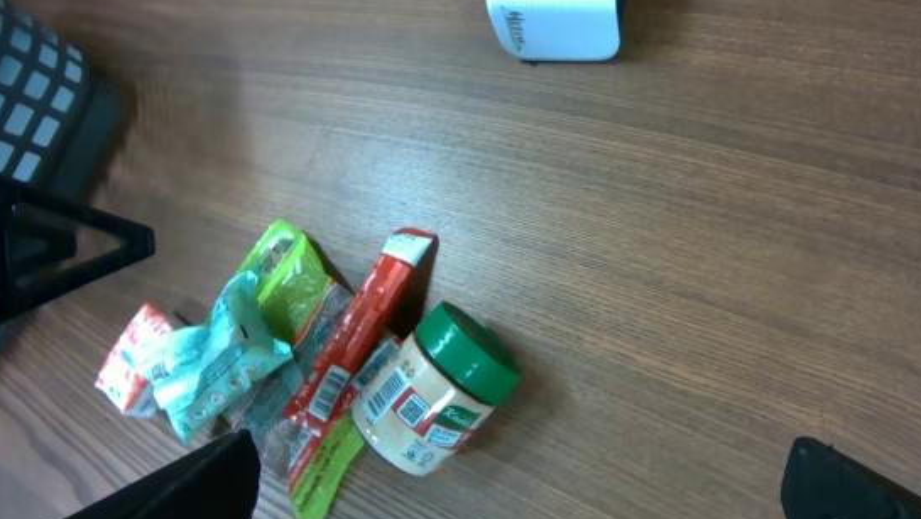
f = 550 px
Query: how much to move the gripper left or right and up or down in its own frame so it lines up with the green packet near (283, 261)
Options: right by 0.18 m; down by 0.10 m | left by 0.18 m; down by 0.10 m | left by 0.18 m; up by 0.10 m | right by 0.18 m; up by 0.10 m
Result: left by 0.18 m; down by 0.10 m
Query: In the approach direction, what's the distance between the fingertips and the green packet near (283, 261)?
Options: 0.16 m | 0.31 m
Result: 0.31 m
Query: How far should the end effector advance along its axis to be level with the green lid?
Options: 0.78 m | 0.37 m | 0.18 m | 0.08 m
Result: 0.18 m
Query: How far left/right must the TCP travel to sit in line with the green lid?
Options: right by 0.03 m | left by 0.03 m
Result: left by 0.03 m
